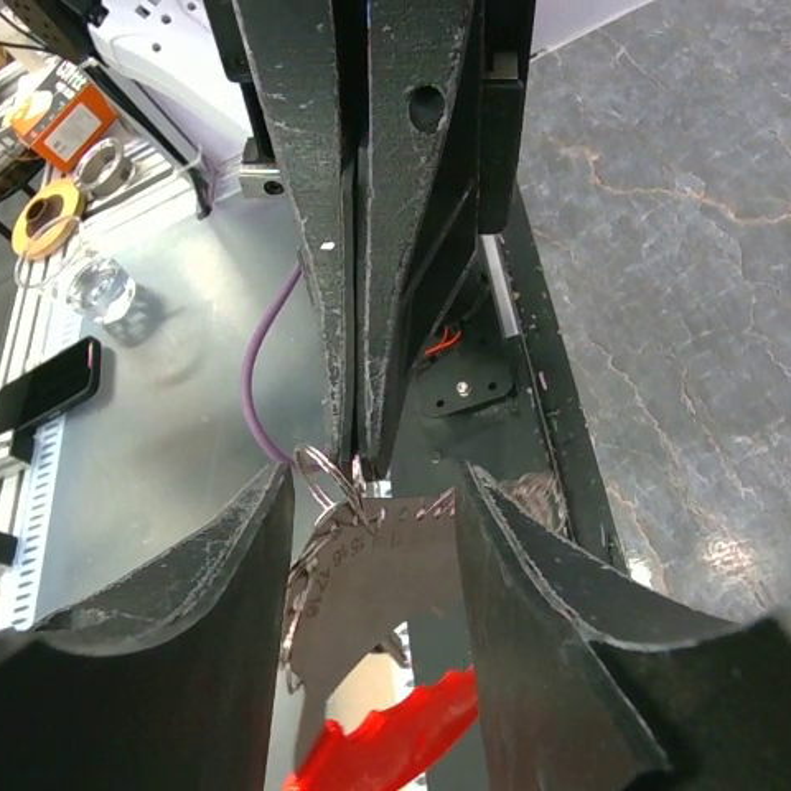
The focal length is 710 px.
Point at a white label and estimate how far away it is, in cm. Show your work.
Pixel: (78, 127)
Endpoints: (53, 152), (92, 112)
Size in pixels = √((92 - 53)² + (152 - 112)²) = 56 px
Physical size ≈ 7.4 cm
Distance from the camera = focal length · physical size / size in pixels = 710 · 7.4 / 56 = 93.8 cm
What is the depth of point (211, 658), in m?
0.075
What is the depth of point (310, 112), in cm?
14.6
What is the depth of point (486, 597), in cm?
10.1
